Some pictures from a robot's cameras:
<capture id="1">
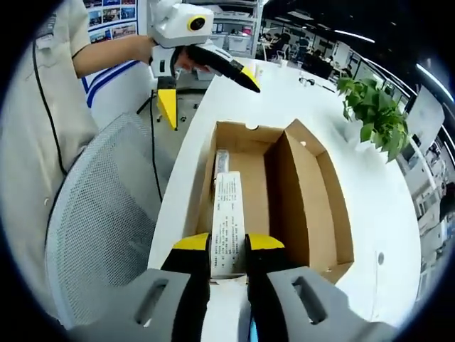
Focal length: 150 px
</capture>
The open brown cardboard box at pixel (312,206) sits 22.1 centimeters from the camera.
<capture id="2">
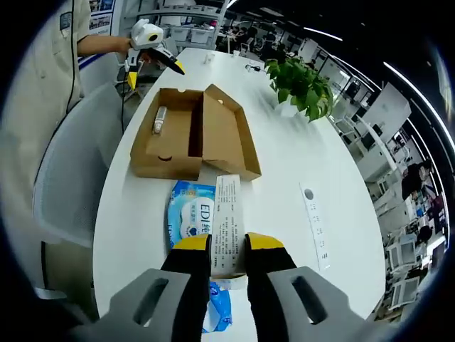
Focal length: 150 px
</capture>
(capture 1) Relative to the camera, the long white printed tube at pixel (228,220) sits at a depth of 12.5 centimeters.
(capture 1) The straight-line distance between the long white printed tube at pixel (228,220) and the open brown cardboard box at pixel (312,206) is 17.4 centimeters.
